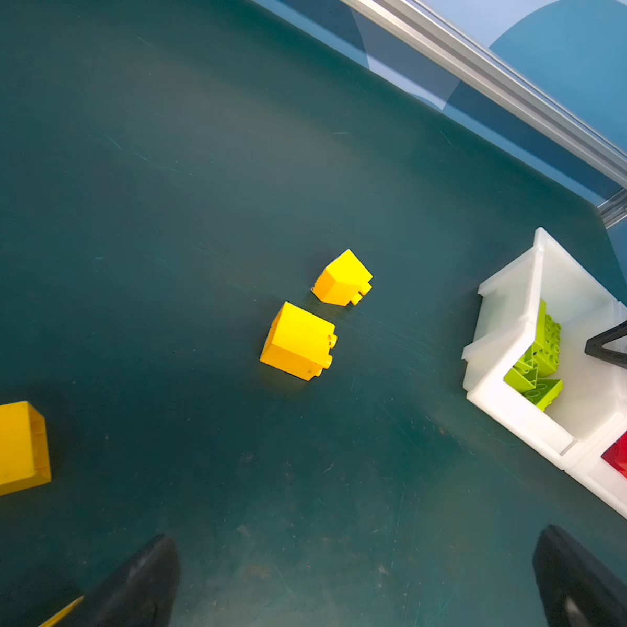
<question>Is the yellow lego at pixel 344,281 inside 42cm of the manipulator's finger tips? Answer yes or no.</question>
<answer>yes</answer>
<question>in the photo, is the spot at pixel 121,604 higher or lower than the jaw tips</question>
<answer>lower</answer>
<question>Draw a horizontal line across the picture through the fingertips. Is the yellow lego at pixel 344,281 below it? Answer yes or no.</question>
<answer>no</answer>
